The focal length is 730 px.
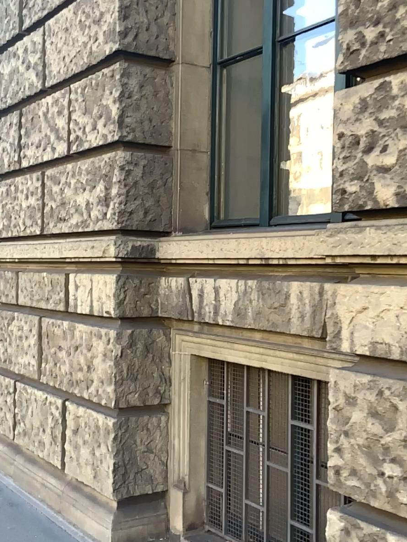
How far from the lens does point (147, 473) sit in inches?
165

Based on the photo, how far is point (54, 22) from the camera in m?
4.84

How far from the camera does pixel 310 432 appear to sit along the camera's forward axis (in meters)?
3.52

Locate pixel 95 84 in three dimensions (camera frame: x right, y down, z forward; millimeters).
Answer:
(-661, -1152, 4430)

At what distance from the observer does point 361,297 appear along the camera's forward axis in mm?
2602

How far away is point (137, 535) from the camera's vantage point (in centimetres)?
418

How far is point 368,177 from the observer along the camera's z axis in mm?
2558

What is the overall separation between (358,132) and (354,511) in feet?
4.37

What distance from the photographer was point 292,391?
3.63 m

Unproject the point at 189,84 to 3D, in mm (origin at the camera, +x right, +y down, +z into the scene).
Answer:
(-86, -1122, 4343)

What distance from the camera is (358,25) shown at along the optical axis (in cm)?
258

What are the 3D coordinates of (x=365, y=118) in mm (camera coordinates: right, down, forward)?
(562, -531, 2552)

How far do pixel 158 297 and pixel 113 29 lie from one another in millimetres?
1627

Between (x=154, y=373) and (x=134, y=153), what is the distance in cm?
127

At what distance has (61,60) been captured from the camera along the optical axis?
4.74 meters

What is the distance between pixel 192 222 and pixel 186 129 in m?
0.56

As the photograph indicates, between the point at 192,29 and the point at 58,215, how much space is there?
144 cm

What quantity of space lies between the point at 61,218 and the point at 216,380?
1.47m
